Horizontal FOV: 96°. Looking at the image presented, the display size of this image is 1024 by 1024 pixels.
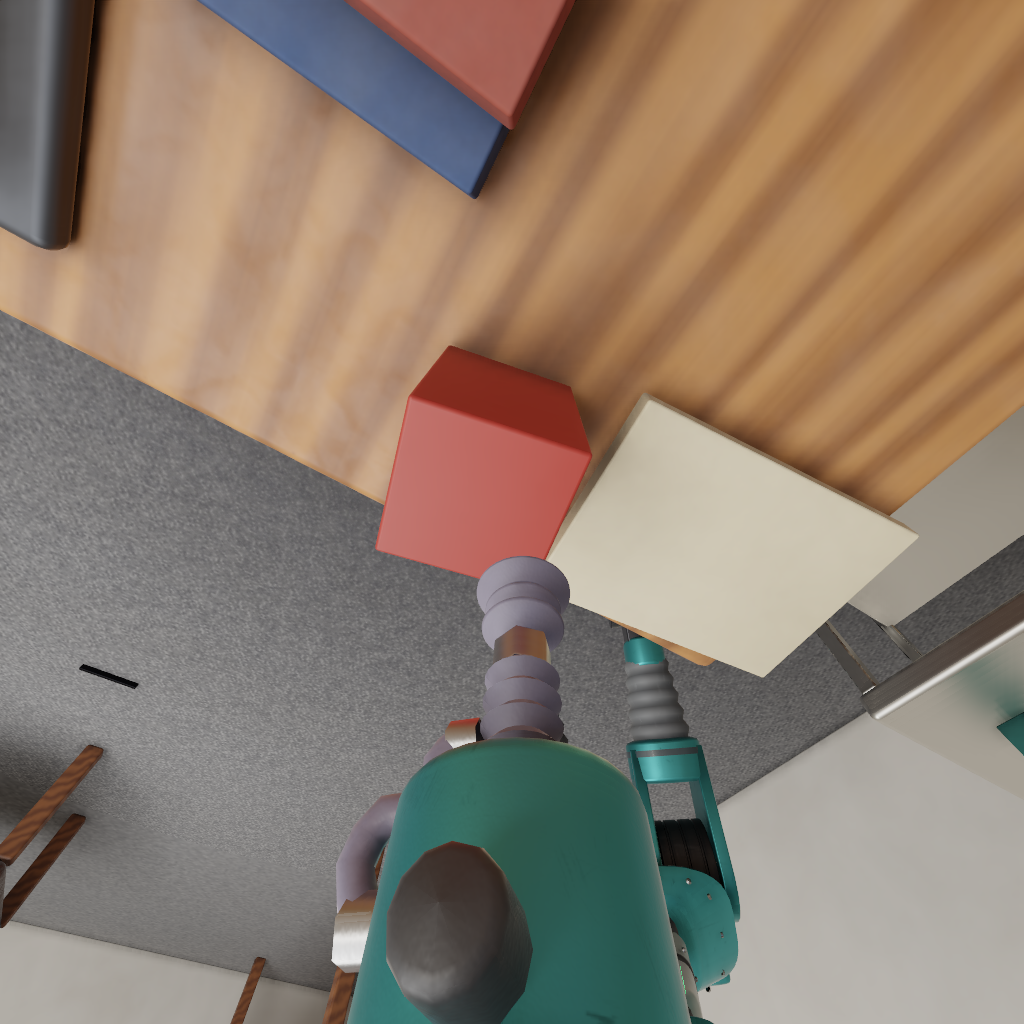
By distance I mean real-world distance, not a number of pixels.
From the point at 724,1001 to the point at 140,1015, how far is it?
3.330 metres

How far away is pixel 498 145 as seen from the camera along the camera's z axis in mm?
217

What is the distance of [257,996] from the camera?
2946 millimetres

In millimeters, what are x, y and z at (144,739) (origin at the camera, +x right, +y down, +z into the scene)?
(-1406, 870, 1758)

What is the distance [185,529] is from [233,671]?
0.568 m

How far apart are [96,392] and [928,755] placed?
96.28 inches

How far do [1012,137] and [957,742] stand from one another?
0.753 m

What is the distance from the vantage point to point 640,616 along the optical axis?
0.358 m

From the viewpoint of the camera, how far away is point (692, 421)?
279mm

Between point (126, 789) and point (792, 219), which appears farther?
point (126, 789)

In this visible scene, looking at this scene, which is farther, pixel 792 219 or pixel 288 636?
pixel 288 636

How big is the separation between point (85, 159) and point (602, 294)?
278 millimetres

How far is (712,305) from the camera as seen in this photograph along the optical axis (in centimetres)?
26.3

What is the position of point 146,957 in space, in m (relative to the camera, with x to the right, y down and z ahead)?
(-2.248, 2.740, 2.826)

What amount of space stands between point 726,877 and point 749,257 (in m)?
0.675

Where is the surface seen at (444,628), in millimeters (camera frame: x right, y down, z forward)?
(-210, 362, 1427)

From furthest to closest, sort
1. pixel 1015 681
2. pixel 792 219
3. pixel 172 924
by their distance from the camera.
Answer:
1. pixel 172 924
2. pixel 1015 681
3. pixel 792 219

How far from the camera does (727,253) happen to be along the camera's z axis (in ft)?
0.820

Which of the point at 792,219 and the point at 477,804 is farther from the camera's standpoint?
the point at 792,219

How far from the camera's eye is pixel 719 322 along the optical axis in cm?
26.7

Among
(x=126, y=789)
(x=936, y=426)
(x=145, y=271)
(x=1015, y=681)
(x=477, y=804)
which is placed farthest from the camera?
(x=126, y=789)

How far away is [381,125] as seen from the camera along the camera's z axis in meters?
0.203

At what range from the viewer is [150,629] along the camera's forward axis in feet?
4.803
